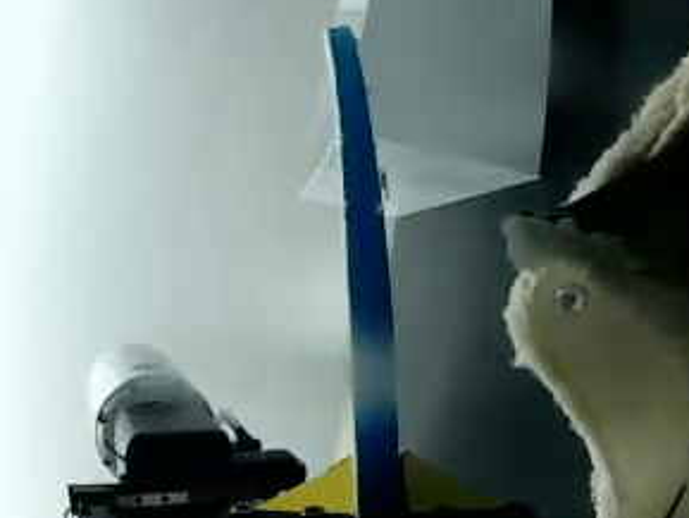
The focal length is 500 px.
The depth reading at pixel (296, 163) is one hundred forty-eight centimetres.
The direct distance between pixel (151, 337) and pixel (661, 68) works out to one hundred forty-nine centimetres.
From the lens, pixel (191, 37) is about one hundred forty-one centimetres away.
